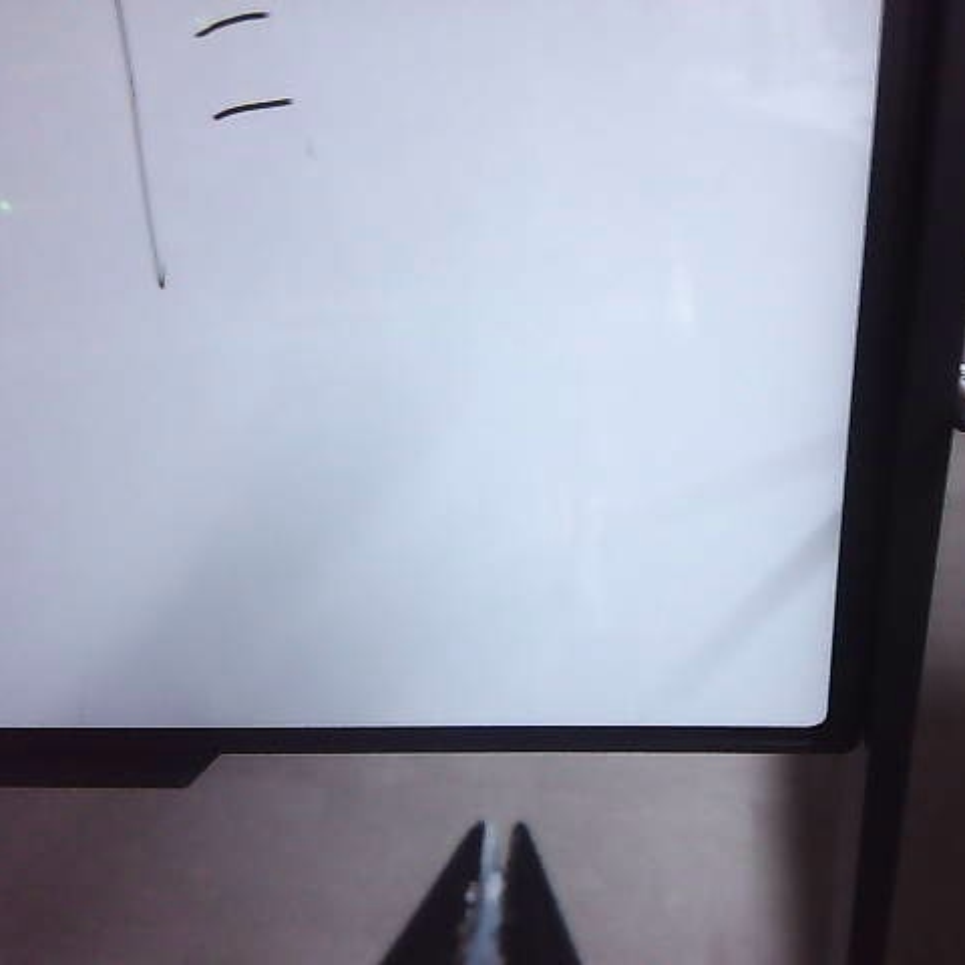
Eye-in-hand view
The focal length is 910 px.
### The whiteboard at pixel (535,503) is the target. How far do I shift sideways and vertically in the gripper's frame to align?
left by 19 millimeters; down by 138 millimeters

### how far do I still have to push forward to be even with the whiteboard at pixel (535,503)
275 millimeters

